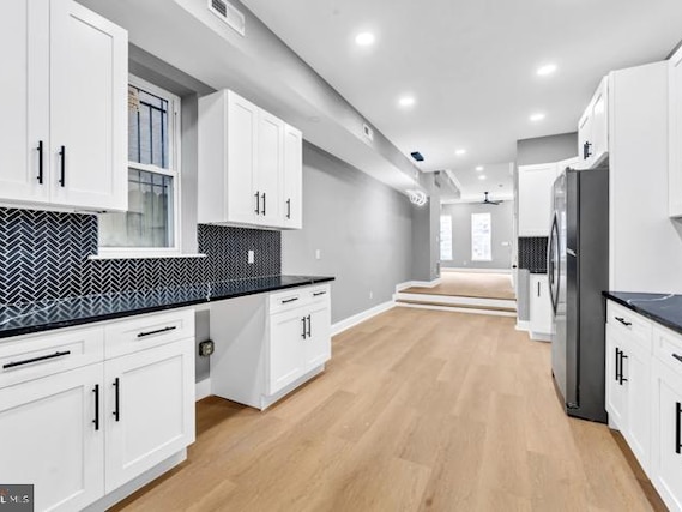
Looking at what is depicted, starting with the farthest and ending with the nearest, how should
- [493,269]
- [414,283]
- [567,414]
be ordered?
[493,269] → [414,283] → [567,414]

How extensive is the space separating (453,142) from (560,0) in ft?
9.78

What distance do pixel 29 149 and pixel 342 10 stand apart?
2078 mm

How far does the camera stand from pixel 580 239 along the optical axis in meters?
2.39

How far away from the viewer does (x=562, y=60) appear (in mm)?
3009

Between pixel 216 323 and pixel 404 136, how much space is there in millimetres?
3791

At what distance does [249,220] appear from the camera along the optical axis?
8.85 ft

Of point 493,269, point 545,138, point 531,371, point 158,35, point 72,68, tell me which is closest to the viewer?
point 72,68

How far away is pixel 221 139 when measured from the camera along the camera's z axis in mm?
2497

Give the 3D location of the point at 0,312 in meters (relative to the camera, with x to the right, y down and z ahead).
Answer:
(-1.58, 0.26, 1.50)

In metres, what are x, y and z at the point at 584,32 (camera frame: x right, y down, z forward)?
(1.91, -1.75, 2.63)

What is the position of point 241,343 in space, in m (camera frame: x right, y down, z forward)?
(-0.80, 0.70, 2.62)

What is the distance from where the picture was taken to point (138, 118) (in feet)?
8.02

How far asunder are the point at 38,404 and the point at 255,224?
1.85 m

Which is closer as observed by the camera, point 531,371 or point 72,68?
point 72,68

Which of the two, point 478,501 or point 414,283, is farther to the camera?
point 414,283

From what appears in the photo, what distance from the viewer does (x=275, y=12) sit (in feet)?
7.62

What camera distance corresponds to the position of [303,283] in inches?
112

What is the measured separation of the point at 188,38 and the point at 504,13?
220cm

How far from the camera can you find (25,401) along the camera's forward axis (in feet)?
4.00

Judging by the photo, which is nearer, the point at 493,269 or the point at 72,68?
the point at 72,68

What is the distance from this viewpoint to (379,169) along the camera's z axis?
5.46 metres

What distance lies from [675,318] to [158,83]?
344 centimetres
